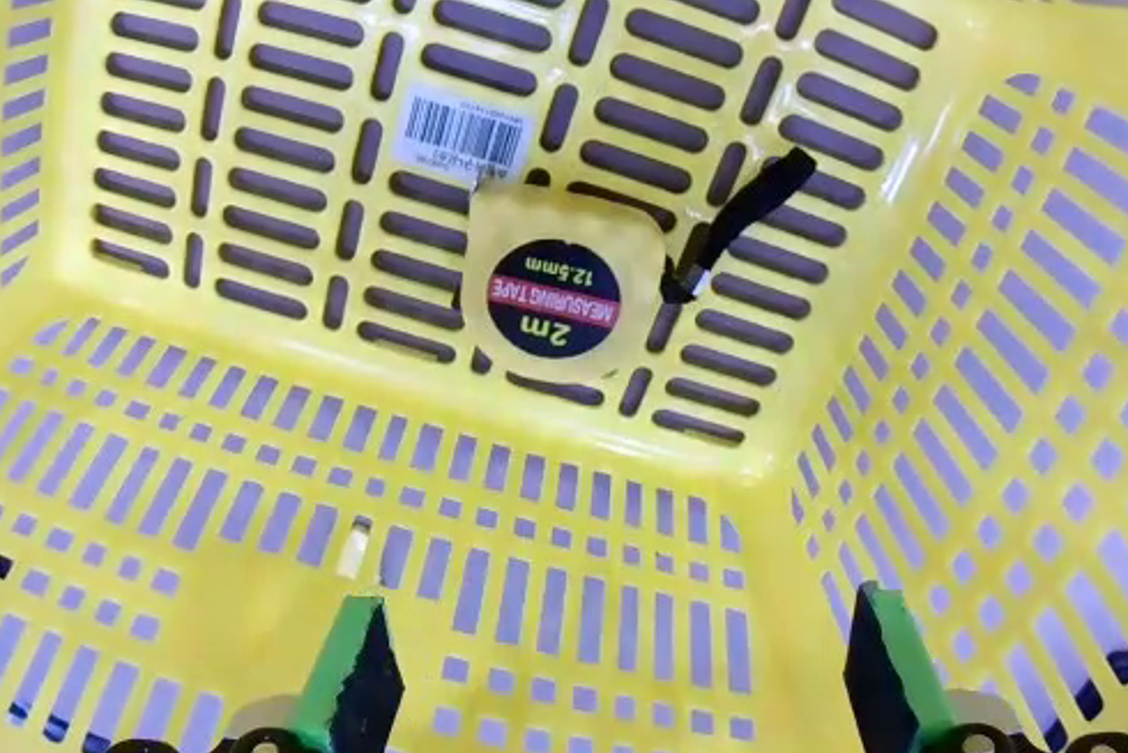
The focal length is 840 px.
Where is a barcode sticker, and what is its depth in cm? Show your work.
Location: (468, 141)
Opposite edges: (404, 121), (525, 156)
Apparent span = √((525 − 404)² + (156 − 121)²) = 126 px
Physical span ≈ 4.1 cm
Depth = focal length × physical span / apparent span = 840 × 4.1 / 126 = 27.3 cm
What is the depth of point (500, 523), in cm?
27.4
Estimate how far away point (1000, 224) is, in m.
0.230
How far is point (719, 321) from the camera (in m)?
0.291
